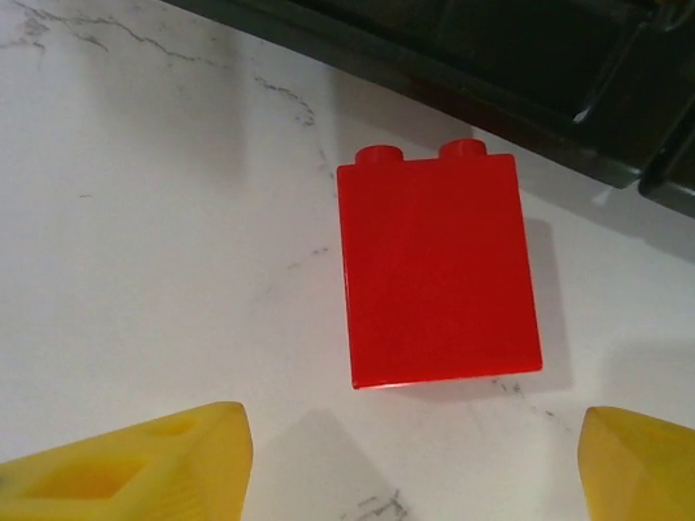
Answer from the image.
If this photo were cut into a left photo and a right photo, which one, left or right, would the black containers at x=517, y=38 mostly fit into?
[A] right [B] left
[A]
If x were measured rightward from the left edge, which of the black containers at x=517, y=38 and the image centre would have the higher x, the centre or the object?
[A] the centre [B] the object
[B]
